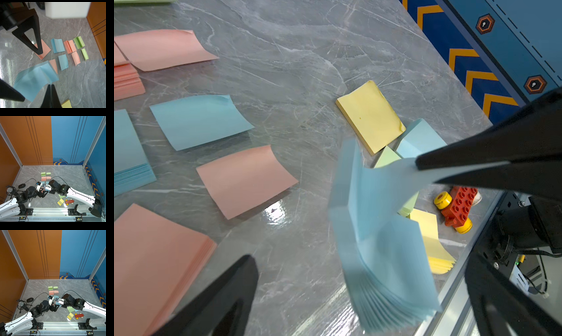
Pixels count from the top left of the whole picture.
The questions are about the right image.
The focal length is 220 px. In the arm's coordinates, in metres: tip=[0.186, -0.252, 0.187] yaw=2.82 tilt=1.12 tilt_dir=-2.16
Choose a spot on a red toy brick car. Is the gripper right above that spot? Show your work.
Red toy brick car: pixel (458, 206)
Going straight down, the gripper lands at: (363, 266)
Offset right in the image: about 0.248 m
Offset up in the image: about 0.101 m
Image right, in the arm's axes = (cos(yaw), sin(yaw)) = (cos(2.82), sin(2.82)) = (-0.949, 0.316)
Image up, in the arm's axes = (-sin(yaw), cos(yaw)) = (-0.316, -0.949)
Move = offset right * image right + offset up * image up = 0.248 * (-0.949, 0.316) + 0.101 * (-0.316, -0.949) = (-0.267, -0.017) m
Goal = tip + move = (0.186, -0.252) + (-0.267, -0.017) = (-0.081, -0.269) m
Length of the move = sqrt((-0.267)^2 + (-0.017)^2) = 0.268 m
Lined up (within 0.02 m)? 0.268 >= 0.02, so no
